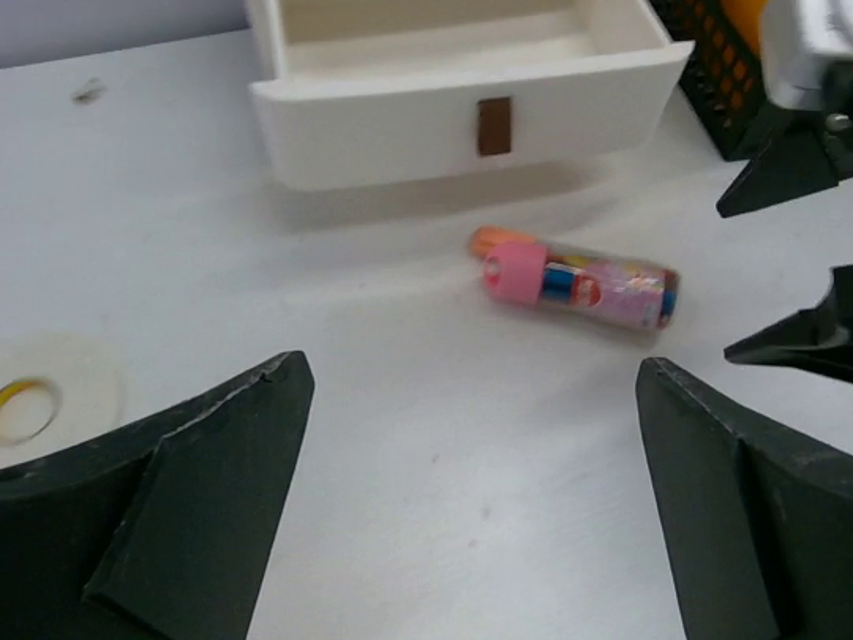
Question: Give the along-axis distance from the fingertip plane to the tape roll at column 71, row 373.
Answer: 4.9 inches.

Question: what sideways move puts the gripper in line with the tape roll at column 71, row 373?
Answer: 10.3 inches to the left.

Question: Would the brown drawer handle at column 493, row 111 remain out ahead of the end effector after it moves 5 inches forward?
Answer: Yes.

